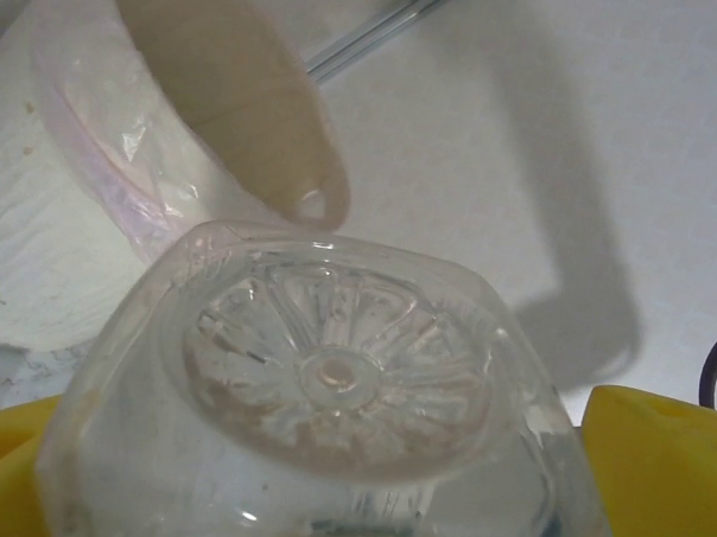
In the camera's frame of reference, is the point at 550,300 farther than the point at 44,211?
Yes

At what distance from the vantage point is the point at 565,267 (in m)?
0.695

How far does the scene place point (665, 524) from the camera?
7.2 centimetres

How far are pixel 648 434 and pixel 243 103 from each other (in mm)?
483

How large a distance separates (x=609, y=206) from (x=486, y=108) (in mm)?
242

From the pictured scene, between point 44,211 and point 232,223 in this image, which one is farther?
point 44,211

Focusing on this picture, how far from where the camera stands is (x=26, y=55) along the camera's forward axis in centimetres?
26.3

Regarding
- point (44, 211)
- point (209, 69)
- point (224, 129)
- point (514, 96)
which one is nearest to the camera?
point (44, 211)

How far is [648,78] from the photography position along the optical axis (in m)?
0.649

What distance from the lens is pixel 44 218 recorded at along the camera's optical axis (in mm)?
291

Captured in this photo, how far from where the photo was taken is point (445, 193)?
2.501 feet

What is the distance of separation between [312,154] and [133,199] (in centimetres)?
23.6

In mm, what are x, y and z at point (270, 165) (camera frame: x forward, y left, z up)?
(483, 92, 108)

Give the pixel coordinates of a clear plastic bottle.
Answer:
[330,383]

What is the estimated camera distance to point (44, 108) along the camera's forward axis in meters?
0.258

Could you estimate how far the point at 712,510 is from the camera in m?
0.062

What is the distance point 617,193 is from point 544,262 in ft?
0.468

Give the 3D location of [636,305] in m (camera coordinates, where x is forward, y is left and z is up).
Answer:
(0.661, -0.402, -0.053)
